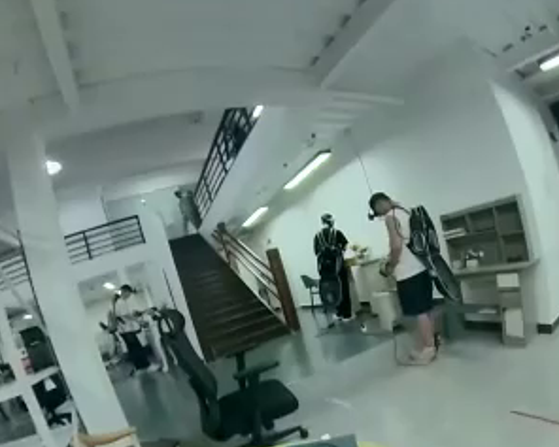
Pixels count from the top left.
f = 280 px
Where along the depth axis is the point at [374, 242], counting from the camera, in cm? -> 373.4 centimetres
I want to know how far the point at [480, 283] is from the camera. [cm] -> 245.1 centimetres
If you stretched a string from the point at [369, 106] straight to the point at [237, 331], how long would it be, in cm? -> 328.6 centimetres
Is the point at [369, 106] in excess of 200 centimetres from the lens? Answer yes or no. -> yes
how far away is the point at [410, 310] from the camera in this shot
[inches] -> 91.1 inches
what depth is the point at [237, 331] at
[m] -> 3.636 metres
